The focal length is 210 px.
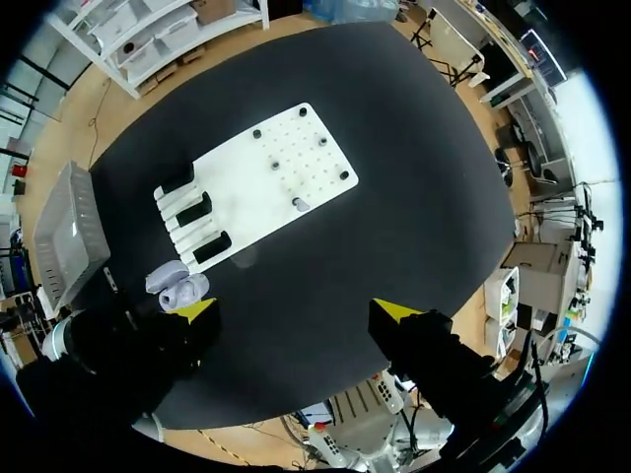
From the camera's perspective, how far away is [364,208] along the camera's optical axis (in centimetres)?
30.3

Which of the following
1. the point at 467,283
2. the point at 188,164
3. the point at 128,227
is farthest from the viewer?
the point at 467,283

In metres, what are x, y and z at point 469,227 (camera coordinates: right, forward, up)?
(0.333, 0.317, 0.005)

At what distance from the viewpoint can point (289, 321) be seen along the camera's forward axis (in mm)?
300

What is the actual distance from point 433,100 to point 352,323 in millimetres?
471

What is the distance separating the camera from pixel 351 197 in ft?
0.99

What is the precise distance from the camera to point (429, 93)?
313 mm

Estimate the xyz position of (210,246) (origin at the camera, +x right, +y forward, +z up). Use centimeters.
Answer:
(-12.6, 26.7, -2.3)

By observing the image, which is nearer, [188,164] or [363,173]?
[188,164]

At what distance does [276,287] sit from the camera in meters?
0.30

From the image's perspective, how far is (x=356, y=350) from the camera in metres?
0.31

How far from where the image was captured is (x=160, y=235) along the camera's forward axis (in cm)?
28.6

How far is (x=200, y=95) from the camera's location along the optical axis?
28.7 cm

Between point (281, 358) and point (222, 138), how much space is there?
37.0 cm

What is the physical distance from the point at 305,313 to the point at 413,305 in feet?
0.62

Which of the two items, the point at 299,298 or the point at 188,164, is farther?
the point at 299,298

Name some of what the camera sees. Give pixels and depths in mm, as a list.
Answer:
- case (175,286): 152 mm
- board (251,181): 289 mm

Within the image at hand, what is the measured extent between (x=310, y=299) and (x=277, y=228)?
11.6cm
